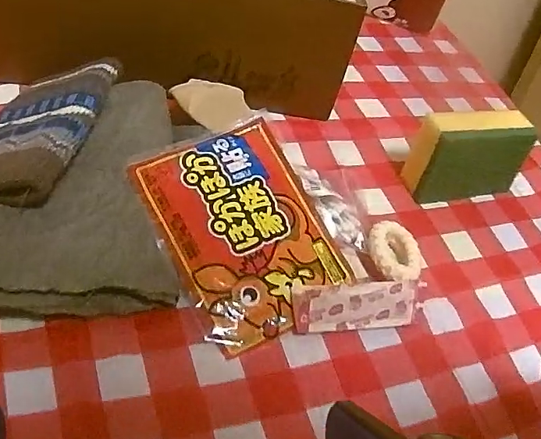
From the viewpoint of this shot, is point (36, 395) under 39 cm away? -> yes
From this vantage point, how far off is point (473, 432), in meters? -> 0.337 m or so.
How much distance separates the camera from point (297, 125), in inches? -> 19.8 in, roughly.
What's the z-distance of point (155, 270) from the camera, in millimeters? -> Estimated at 346 mm.
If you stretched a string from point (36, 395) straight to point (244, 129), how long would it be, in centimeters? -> Around 22.8 cm, point to point.
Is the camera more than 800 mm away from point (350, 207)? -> no
